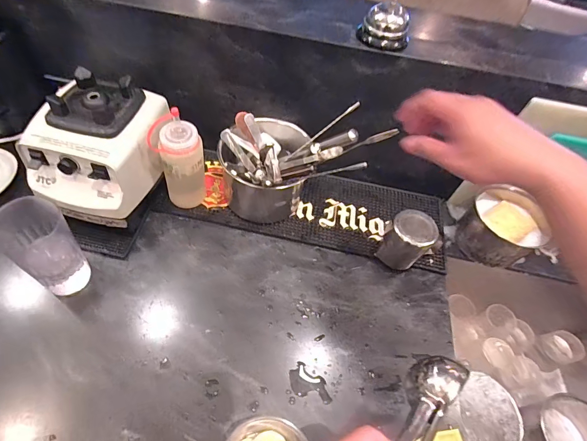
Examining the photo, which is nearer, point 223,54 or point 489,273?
point 223,54

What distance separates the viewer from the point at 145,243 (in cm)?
61.3

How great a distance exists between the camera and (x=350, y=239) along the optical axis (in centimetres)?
68.6

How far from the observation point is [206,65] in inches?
23.71

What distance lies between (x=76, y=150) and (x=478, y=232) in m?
0.698

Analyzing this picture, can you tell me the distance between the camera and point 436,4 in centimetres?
96.3

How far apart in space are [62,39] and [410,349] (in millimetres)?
820

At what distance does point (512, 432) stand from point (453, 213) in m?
0.450

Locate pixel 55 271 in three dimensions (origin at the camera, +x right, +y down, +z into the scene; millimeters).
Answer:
(-350, 75, 479)

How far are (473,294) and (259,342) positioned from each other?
28.63 inches

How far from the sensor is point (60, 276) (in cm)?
48.7

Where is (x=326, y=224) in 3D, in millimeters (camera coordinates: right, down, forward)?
(62, 7, 697)

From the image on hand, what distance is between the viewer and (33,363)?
1.566 feet

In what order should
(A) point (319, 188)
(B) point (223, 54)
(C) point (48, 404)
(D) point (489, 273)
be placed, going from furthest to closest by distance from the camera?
(D) point (489, 273) > (A) point (319, 188) > (B) point (223, 54) > (C) point (48, 404)

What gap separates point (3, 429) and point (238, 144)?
0.547m

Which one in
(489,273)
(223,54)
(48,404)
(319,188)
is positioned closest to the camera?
(48,404)

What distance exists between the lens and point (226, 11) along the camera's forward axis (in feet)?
1.762

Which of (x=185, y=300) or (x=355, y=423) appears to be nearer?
(x=355, y=423)

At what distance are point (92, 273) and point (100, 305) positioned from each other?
5.9cm

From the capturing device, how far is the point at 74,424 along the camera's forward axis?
447mm

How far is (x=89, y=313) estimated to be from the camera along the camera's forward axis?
531 mm

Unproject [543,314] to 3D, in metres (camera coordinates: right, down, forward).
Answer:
(0.605, 0.229, 0.918)

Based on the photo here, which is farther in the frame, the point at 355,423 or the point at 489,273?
the point at 489,273
